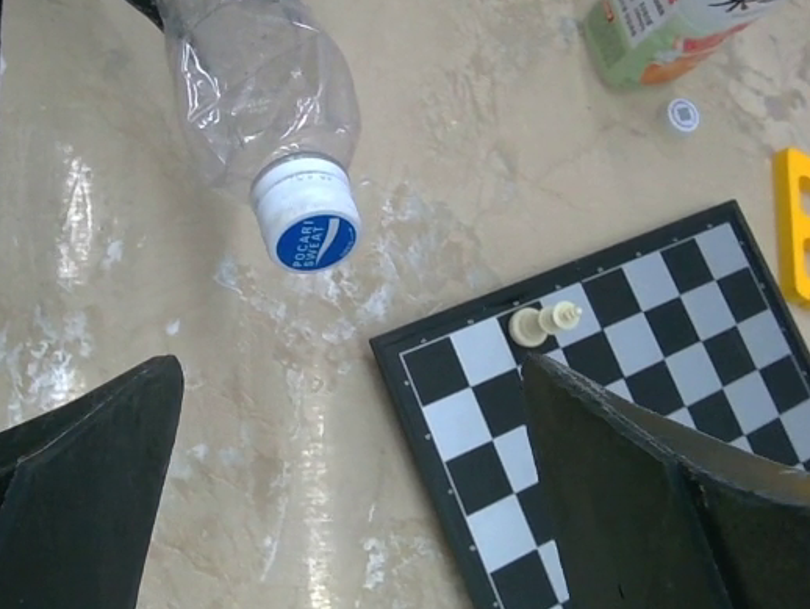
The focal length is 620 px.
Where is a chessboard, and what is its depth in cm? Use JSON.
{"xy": [685, 332], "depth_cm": 43.7}
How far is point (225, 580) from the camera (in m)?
0.357
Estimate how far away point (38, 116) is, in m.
0.389
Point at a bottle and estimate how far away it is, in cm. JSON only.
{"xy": [266, 90], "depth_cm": 20.0}
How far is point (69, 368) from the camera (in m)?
0.363
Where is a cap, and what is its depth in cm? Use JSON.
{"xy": [304, 204], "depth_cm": 17.6}
